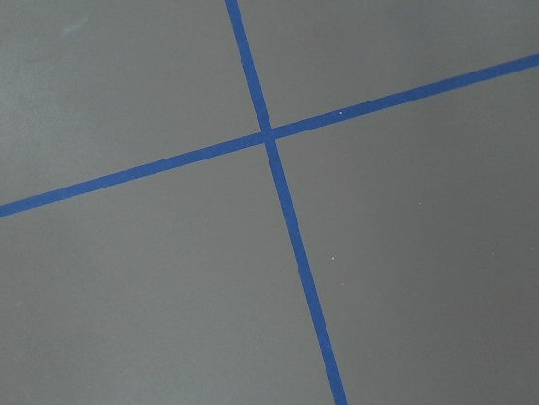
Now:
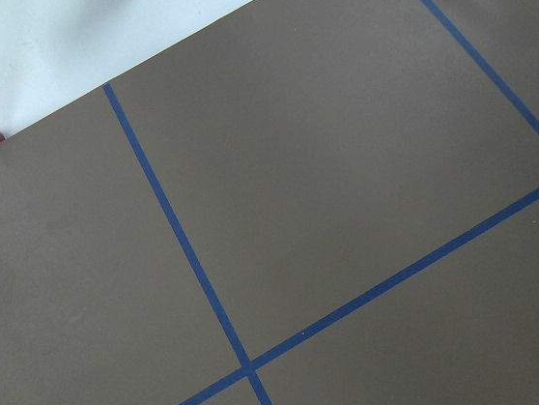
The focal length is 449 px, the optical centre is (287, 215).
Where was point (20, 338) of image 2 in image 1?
[2, 35]
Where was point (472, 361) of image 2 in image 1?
[519, 190]
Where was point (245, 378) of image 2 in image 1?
[262, 145]
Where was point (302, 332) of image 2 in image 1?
[339, 112]
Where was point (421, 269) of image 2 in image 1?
[499, 75]
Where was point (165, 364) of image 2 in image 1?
[172, 107]
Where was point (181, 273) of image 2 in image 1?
[211, 5]
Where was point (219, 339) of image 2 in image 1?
[241, 95]
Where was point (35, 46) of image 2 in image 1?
out of view
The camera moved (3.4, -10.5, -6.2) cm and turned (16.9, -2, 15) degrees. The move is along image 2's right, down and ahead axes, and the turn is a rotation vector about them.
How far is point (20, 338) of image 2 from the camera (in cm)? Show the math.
In image 1: (2, 35)
Lens distortion: small
Without the rotation = (2, 35) rotated by (-16.9, 2, -15) degrees = (18, 248)
Shift in y = 248 - 338 = -90 px
Pixels from centre = 248 - 215 = 33 px
Depth = (focal length × move down - pixels from centre × move ahead) / shift = (449 × (-10.5) - 33 × (-6.2)) / (-90) = (-4714.5 - (-204.6)) / (-90) = -4509.9 / (-90) = 50.1 cm
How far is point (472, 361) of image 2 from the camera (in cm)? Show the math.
In image 1: (519, 190)
Lens distortion: small
Without the rotation = (519, 190) rotated by (-16.9, 2, -15) degrees = (544, 260)
Shift in y = 260 - 361 = -101 px
Pixels from centre = 260 - 215 = 45 px
Depth = (focal length × move down - pixels from centre × move ahead) / shift = (449 × (-10.5) - 45 × (-6.2)) / (-101) = (-4714.5 - (-279)) / (-101) = -4435.5 / (-101) = 43.9 cm
